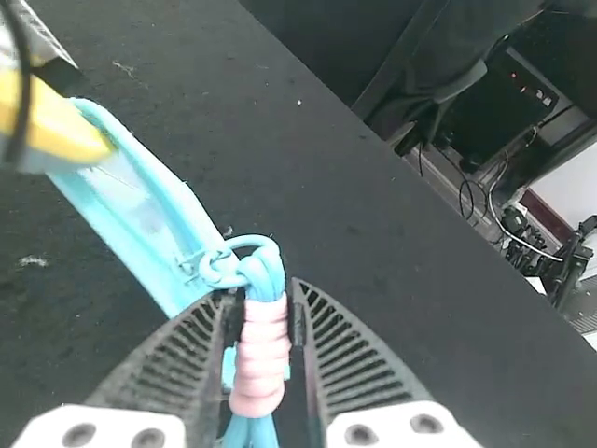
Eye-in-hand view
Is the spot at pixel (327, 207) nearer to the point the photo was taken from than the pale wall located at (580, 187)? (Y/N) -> Y.
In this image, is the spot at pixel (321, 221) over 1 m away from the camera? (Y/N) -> N.
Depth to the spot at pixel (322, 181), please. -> 0.424 m.
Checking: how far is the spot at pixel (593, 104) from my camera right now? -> 1.169 m.
